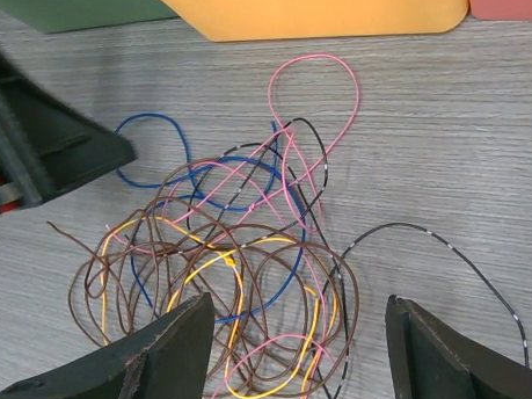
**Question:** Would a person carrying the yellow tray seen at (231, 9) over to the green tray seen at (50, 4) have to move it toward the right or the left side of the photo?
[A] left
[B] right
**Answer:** [A]

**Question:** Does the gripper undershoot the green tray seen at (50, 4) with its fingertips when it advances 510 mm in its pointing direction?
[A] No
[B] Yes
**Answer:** [A]

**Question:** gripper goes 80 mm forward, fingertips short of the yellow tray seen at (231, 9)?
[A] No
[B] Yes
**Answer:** [B]

